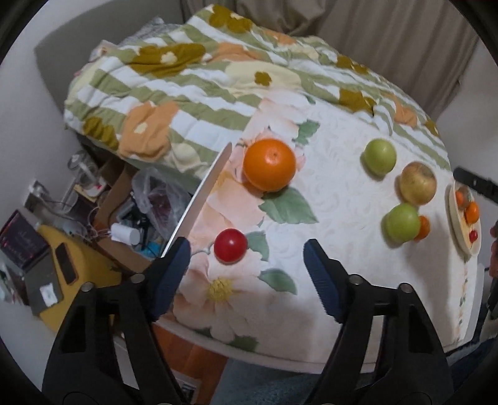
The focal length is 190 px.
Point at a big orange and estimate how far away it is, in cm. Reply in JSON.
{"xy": [269, 164], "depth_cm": 18.9}
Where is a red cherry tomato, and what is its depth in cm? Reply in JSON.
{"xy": [230, 245], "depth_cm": 16.9}
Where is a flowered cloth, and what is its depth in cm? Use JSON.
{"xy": [280, 299], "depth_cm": 17.0}
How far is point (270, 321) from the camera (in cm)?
15.7
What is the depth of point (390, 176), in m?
0.256
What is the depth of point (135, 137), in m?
0.498
